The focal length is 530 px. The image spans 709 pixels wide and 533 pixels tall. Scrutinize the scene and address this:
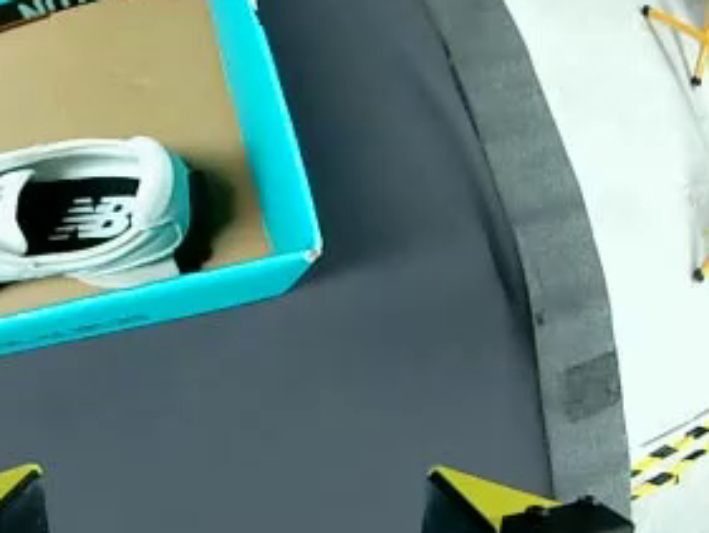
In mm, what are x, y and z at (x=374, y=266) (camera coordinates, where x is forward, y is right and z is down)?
(401, 15, 0)

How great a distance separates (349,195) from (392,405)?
0.161 m

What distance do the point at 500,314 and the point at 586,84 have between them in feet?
4.398

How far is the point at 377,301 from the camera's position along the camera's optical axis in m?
0.398

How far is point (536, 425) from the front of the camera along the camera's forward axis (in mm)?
415

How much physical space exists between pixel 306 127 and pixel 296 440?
23.8 cm

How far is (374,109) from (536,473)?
32.8 centimetres

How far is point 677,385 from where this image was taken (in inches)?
54.40

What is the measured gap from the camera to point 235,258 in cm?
37.3

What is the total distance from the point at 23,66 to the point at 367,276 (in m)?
0.332

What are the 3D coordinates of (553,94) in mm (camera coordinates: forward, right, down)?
(1422, 600, -490)

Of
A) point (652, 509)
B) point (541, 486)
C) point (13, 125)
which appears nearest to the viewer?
point (13, 125)

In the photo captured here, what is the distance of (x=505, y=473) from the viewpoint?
1.319ft

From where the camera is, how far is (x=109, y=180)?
0.319 meters

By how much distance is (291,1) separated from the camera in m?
0.424

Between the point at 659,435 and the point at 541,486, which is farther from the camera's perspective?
the point at 659,435

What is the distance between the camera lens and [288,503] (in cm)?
36.2

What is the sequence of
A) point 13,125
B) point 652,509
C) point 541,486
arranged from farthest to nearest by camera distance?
point 652,509 → point 541,486 → point 13,125

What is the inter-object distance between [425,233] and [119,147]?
0.236m

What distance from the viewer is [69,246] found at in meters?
0.302

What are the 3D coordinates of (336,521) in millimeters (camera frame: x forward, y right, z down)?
(368, -6, 191)

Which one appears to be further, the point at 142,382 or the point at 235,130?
the point at 235,130

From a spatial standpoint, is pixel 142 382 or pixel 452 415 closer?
pixel 142 382
